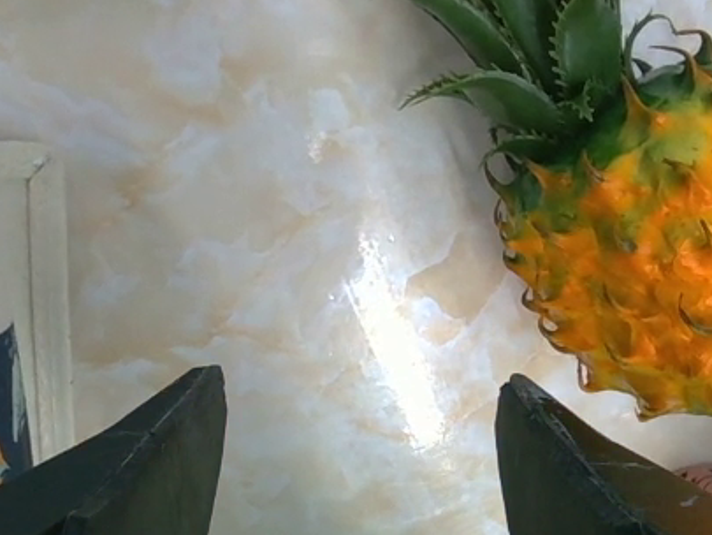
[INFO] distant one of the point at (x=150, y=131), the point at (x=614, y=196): the point at (x=150, y=131)
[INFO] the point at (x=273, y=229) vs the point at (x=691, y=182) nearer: the point at (x=691, y=182)
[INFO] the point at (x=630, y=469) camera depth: 3.8 in
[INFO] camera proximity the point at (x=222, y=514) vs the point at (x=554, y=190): the point at (x=554, y=190)
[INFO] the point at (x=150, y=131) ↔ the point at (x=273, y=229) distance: 2.2 in
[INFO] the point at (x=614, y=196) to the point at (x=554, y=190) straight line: 0.7 in
